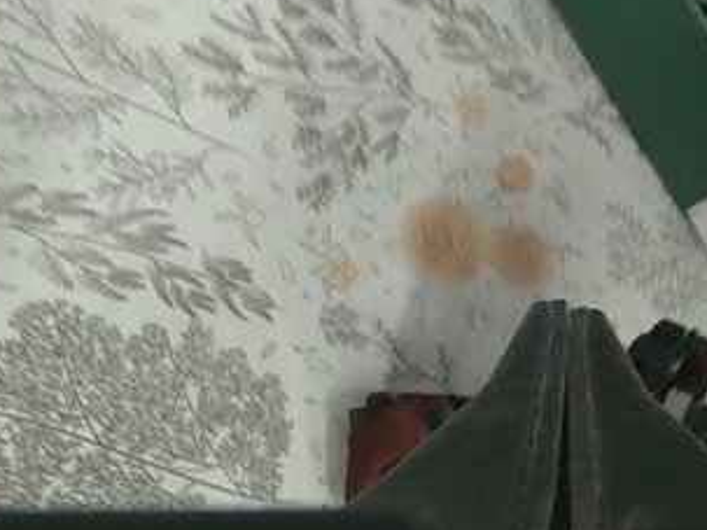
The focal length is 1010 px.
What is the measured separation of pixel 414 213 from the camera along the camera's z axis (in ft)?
1.444

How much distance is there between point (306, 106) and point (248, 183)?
0.044 metres

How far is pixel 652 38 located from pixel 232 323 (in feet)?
0.785

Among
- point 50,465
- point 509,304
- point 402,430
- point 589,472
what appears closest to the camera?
point 589,472

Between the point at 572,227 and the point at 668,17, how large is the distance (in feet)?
0.364

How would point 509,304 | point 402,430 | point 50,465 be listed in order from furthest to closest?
1. point 509,304
2. point 402,430
3. point 50,465

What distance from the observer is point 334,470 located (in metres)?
0.399

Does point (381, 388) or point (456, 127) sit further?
point (456, 127)

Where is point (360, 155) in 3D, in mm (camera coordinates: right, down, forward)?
(4, -47, 434)

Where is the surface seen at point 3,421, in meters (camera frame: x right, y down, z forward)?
(-0.107, 0.049, 0.354)

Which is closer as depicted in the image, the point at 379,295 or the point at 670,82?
the point at 379,295

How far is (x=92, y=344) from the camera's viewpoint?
14.58 inches

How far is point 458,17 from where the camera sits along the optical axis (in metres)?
0.476

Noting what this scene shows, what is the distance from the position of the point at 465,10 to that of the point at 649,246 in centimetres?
15.2

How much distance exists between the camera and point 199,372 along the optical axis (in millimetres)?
385

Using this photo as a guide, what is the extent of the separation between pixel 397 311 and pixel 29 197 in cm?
14.4

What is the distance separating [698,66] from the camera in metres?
0.453

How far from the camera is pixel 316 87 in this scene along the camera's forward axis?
0.432 meters

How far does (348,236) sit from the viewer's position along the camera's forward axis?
1.391 ft

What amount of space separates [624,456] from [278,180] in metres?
0.336

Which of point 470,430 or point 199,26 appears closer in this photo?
point 470,430

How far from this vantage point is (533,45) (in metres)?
0.494

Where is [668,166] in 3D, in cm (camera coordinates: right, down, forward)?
(16.5, -5.1, 50.7)
